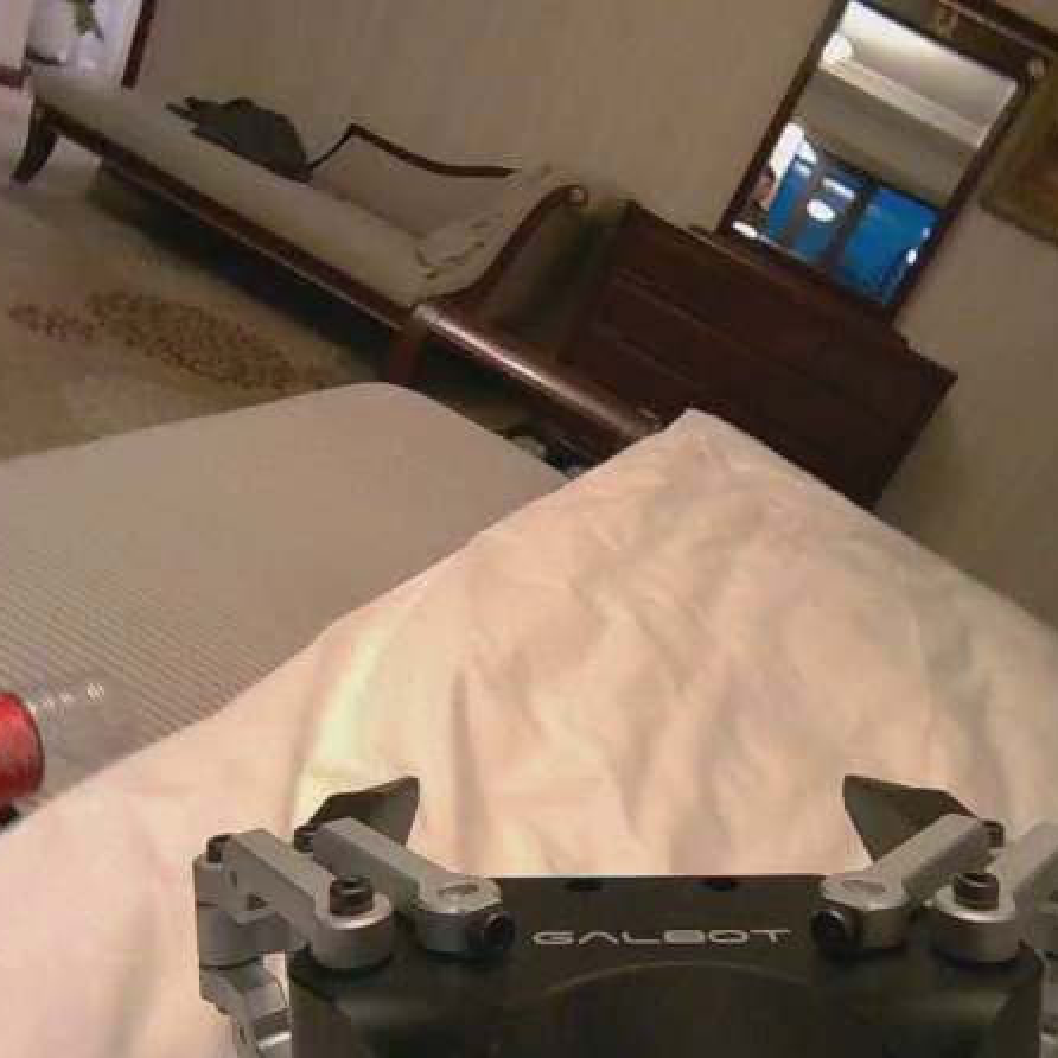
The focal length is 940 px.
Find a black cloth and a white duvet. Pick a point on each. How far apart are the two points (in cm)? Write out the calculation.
Black cloth: pixel (255, 131), depth ~ 319.4 cm
White duvet: pixel (651, 670), depth ~ 66.2 cm
Offset across the image ~ 200.0 cm
Depth offset = 319.4 - 66.2 = 253.2 cm
Total distance = sqrt(offset across the image**2 + depth offset**2) = sqrt(200.0**2 + 253.2**2) = 322.7 cm
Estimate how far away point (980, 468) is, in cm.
327.4
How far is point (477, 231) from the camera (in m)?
2.88
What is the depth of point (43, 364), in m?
2.04
